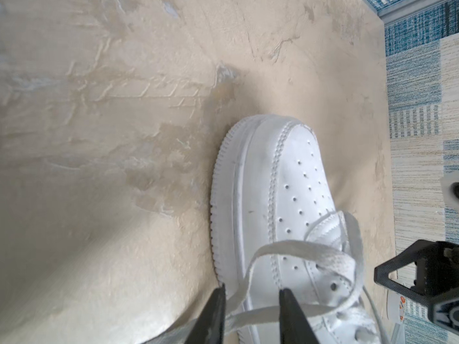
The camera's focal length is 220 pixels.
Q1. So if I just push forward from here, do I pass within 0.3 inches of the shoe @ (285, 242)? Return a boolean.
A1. false

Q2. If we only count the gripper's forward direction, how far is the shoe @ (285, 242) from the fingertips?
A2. 2.8 centimeters

